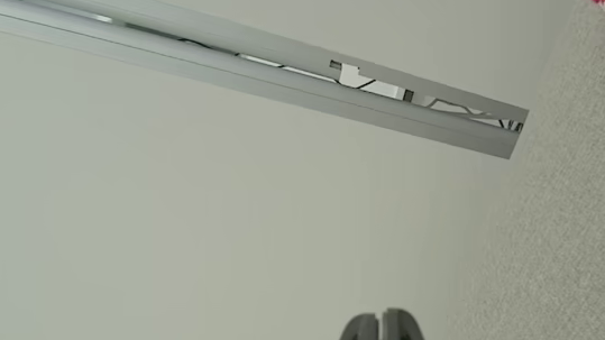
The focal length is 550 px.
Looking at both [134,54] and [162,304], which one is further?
[162,304]

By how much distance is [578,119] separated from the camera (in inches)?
11.95

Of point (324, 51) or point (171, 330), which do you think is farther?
point (171, 330)

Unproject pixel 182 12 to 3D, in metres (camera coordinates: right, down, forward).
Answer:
(-0.134, -0.174, 0.699)

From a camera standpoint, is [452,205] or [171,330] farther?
[171,330]

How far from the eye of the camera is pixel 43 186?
2.563ft

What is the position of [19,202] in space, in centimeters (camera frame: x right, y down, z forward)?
(-37.5, 4.7, 79.2)

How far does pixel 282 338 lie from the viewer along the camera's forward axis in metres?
0.837

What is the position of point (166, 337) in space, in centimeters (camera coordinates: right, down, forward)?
(-21.0, 25.5, 85.0)

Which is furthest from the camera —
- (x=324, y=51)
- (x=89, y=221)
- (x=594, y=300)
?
(x=89, y=221)

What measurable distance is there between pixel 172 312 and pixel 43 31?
0.397 meters

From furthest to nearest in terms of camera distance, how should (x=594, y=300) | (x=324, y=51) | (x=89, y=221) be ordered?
(x=89, y=221)
(x=324, y=51)
(x=594, y=300)

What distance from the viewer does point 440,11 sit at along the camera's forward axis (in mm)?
670

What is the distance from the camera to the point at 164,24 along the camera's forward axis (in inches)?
27.76

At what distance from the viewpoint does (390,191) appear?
74.3 cm

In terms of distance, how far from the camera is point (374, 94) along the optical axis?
709mm

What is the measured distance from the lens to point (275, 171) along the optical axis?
2.452ft

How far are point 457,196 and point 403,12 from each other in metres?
0.239

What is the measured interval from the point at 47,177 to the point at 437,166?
50.7 centimetres

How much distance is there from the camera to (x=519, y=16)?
0.663 metres

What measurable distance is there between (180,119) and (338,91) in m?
0.199

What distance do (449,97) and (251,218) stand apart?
0.304m

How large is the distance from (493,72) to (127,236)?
0.530 m
